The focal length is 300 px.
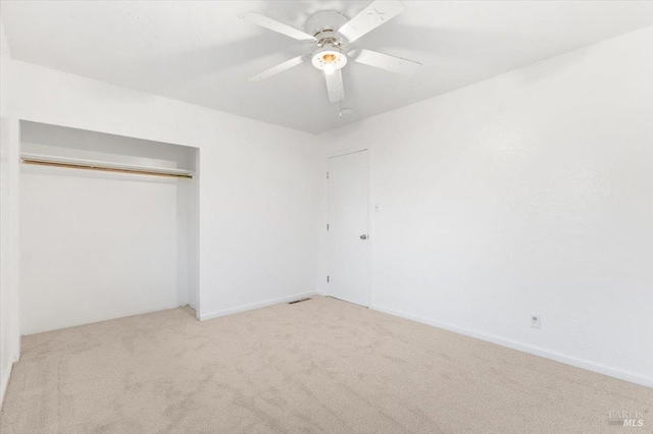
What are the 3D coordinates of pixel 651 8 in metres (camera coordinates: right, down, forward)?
(2.11, -1.36, 1.97)

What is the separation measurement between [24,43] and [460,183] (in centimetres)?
390

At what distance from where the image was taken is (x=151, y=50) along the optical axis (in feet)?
7.89

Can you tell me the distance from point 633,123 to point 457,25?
4.91 ft

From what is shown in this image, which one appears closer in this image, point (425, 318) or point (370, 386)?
point (370, 386)

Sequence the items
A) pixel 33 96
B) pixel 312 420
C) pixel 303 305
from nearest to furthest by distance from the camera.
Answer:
pixel 312 420 < pixel 33 96 < pixel 303 305

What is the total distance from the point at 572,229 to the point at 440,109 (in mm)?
1715

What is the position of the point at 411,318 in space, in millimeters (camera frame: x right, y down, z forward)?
(991, 1180, 3527)

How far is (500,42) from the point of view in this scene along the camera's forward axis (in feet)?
7.63

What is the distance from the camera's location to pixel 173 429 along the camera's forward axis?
5.65ft

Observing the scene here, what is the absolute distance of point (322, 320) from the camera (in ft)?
11.7

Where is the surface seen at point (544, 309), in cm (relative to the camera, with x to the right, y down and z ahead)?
(187, 79, 260)

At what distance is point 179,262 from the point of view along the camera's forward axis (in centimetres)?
412

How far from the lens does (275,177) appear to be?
14.3 feet

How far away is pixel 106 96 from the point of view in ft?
9.78

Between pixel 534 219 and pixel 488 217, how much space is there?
0.38 metres

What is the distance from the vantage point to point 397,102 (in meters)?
3.52

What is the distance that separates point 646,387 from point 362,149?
3403mm

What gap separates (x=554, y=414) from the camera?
6.06 ft

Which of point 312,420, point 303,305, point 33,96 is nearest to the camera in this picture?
point 312,420

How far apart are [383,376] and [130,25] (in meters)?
3.09

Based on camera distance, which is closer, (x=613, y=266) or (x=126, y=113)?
(x=613, y=266)

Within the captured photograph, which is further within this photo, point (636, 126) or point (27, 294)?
point (27, 294)
